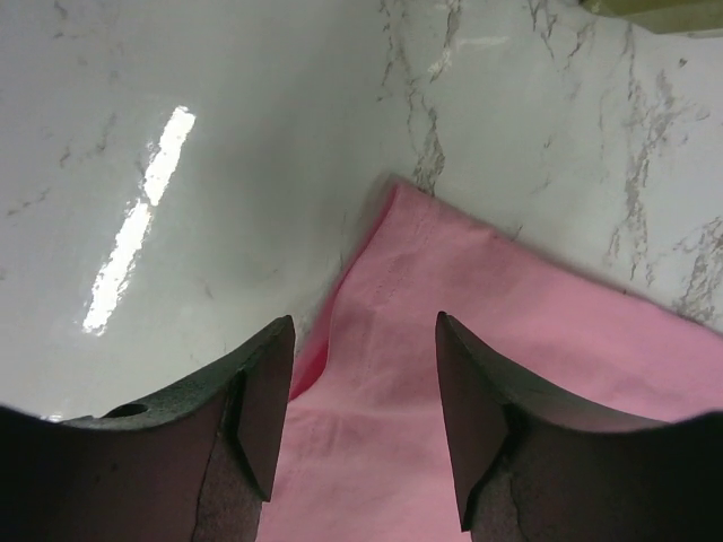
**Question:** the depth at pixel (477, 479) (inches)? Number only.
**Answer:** 3.7

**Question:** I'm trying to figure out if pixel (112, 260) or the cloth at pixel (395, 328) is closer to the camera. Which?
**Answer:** pixel (112, 260)

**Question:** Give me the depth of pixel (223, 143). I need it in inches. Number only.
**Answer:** 5.7

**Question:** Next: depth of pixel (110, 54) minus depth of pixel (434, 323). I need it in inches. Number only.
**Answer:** -2.3

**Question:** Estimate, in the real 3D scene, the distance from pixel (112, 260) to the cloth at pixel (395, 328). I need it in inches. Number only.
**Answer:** 4.2

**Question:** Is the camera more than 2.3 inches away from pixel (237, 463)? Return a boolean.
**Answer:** true

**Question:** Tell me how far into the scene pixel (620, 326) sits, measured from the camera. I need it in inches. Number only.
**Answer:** 8.3

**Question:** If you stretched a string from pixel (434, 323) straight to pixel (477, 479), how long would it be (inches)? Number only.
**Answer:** 3.8

